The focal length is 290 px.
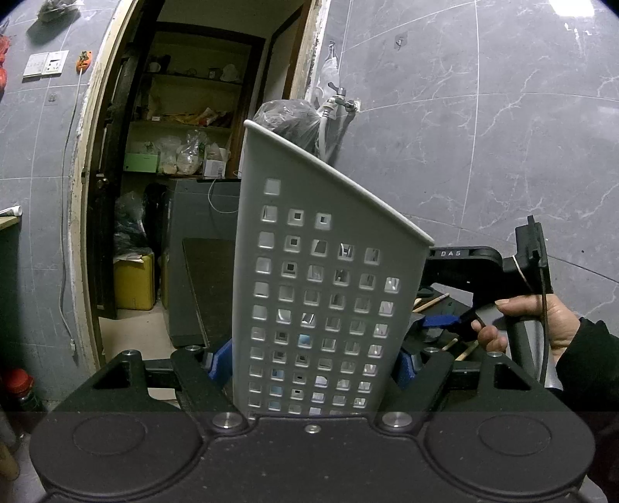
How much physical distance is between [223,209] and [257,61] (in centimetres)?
141.4

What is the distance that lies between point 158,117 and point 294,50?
128.2 centimetres

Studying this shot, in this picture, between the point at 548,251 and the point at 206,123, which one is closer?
the point at 548,251

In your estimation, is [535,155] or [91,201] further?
[91,201]

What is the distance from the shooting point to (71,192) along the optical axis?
2.125 feet

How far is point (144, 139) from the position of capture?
5.553 feet

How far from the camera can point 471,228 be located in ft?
1.698

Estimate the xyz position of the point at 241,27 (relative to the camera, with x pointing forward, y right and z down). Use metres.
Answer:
(1.598, -0.542, -1.841)

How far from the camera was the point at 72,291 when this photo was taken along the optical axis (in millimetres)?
723

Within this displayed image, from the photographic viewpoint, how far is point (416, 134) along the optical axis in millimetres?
636

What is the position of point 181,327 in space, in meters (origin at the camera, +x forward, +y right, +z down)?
(1.357, -0.672, 0.306)

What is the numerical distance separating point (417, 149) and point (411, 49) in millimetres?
327

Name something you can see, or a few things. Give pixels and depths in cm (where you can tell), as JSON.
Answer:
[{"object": "open doorway", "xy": [194, 155], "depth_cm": 190.3}, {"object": "grey tiled wall", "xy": [484, 135], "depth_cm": 47.2}, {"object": "grey perforated utensil holder", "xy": [324, 279]}]

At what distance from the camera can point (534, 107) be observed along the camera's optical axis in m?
0.360

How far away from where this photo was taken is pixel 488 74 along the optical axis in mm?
431

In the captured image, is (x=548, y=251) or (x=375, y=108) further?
(x=375, y=108)

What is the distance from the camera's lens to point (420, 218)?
0.639m

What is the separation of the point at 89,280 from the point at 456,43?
52.60 inches
